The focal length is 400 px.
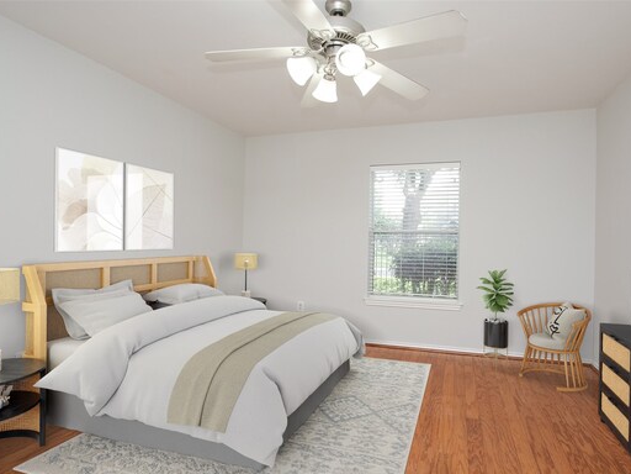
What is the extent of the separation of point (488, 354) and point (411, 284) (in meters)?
1.21

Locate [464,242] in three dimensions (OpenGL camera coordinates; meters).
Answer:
(1.80, -0.07, -4.69)

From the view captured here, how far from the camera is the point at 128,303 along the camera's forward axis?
10.9 feet

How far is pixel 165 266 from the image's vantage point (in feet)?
14.3

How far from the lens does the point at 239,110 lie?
15.2 ft

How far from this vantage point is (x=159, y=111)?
428 cm

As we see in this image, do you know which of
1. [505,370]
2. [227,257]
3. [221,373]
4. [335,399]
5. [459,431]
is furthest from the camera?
[227,257]

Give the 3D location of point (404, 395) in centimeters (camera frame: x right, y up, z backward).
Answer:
(78, -138, -342)

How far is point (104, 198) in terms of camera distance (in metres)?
3.67

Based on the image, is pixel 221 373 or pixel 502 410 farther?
pixel 502 410

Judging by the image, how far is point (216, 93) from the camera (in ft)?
13.6

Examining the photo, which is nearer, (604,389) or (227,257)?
(604,389)

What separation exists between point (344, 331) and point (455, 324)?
178cm

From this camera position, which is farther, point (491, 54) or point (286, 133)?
point (286, 133)

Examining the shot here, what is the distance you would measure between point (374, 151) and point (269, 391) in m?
3.60

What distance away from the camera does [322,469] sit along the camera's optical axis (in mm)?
2352

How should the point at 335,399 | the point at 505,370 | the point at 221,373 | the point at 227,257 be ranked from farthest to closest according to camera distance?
the point at 227,257 → the point at 505,370 → the point at 335,399 → the point at 221,373

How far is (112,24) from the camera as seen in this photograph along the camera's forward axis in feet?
9.49

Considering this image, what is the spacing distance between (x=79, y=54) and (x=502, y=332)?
15.8ft

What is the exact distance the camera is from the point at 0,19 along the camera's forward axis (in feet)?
9.44

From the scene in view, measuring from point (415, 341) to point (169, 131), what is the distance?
3.78 meters

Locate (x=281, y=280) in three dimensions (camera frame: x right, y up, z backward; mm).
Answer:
(-464, -614, -5615)

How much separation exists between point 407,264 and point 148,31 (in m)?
3.66
